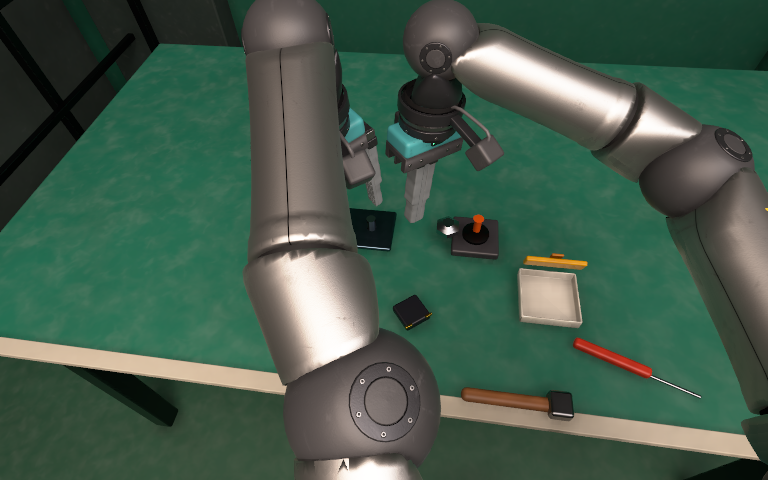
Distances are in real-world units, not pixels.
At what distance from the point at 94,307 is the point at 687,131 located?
0.930 metres

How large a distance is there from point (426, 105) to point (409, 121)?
0.099 feet

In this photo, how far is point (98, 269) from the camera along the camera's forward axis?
2.852 feet

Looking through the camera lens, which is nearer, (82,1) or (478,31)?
(478,31)

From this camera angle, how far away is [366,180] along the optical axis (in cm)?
36.5

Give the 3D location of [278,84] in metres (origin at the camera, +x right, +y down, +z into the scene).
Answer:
(-0.069, -0.102, 0.291)

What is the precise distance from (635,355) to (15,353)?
3.405 feet

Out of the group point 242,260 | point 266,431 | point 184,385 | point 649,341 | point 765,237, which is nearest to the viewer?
point 765,237

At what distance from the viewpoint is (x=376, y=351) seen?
235 mm

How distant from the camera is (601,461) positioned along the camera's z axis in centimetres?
137.1

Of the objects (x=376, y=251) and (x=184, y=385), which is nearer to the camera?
(x=376, y=251)

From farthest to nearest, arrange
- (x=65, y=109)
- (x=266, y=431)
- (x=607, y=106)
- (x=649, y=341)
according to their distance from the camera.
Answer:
1. (x=65, y=109)
2. (x=266, y=431)
3. (x=649, y=341)
4. (x=607, y=106)

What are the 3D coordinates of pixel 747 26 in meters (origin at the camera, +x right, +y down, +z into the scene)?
(1.510, -0.887, 1.851)

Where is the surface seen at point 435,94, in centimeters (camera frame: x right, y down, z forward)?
(4.8, -13.5, 41.3)

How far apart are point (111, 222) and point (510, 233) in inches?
32.71

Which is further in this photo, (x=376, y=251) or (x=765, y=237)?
(x=376, y=251)

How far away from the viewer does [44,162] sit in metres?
2.188

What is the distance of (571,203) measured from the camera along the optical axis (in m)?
0.931

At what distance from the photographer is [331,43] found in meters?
0.334

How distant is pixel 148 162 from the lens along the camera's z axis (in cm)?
105.4

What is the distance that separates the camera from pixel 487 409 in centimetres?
67.5

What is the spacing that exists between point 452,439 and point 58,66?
2.501 meters

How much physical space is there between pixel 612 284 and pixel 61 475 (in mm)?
1680
